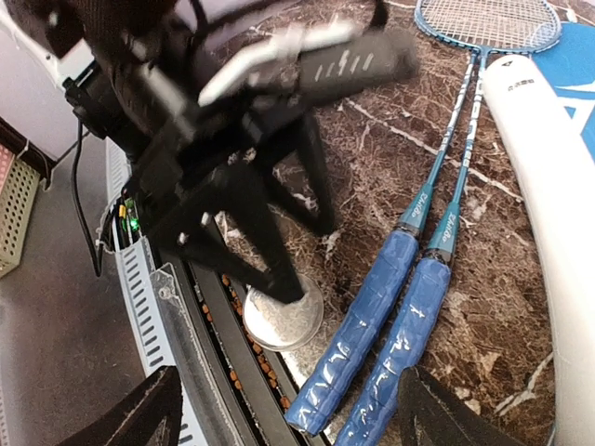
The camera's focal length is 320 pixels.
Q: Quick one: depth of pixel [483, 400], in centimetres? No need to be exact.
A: 16 cm
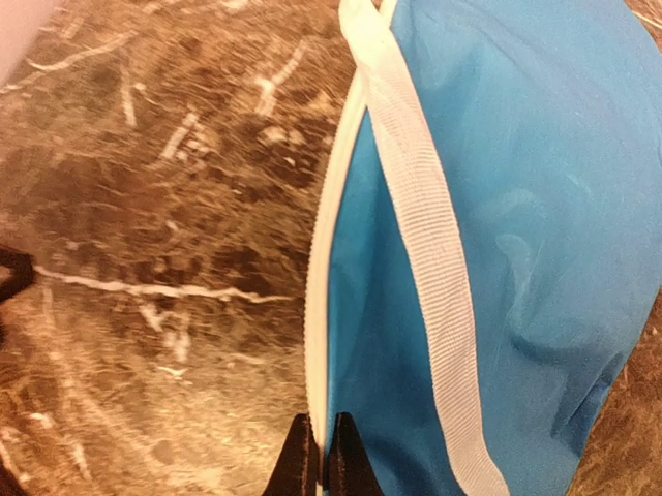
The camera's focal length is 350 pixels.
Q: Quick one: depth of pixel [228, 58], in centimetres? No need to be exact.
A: 23 cm
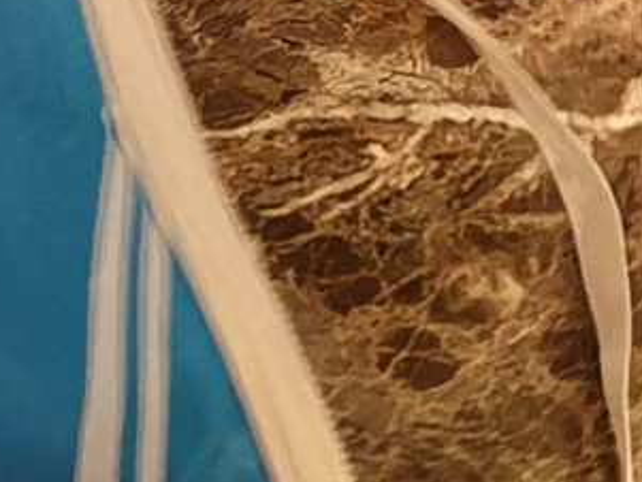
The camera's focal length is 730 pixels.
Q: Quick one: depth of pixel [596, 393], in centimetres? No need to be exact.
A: 18 cm
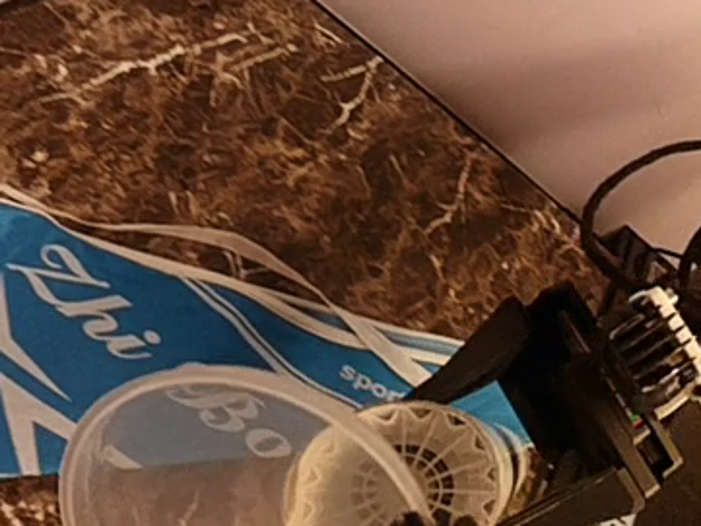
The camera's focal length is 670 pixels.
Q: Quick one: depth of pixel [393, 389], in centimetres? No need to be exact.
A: 57 cm
